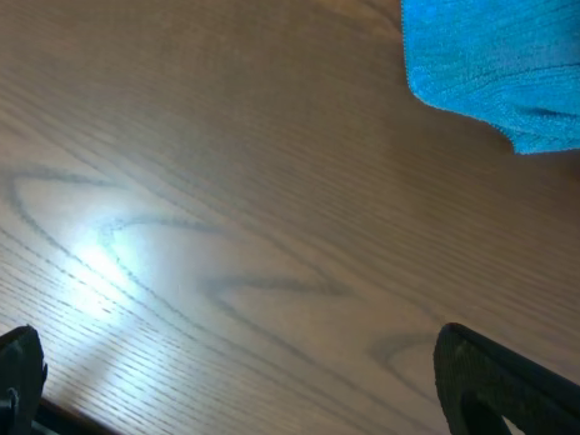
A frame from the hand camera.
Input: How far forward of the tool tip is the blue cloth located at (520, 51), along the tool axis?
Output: Still 19.4 centimeters.
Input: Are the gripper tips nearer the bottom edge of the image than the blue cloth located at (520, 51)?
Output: Yes.
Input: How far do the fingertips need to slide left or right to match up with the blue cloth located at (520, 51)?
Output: Roughly 17.6 centimeters to the right for the blue cloth located at (520, 51).
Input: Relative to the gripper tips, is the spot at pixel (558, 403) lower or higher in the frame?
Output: The spot at pixel (558, 403) is lower in the frame.
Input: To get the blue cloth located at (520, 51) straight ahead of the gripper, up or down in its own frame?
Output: In the gripper frame, the vertical direction toward the blue cloth located at (520, 51) is up.
